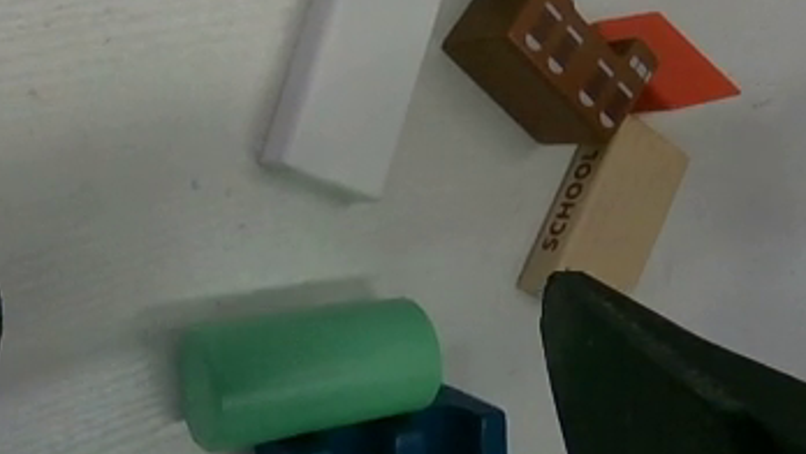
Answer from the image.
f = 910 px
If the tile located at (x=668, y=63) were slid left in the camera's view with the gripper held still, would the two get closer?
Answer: yes
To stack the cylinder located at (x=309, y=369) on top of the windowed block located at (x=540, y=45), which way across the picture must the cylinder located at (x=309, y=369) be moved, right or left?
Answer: right
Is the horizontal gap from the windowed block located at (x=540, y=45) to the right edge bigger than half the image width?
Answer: no
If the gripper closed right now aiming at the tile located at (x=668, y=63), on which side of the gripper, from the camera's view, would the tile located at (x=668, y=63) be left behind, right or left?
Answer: right
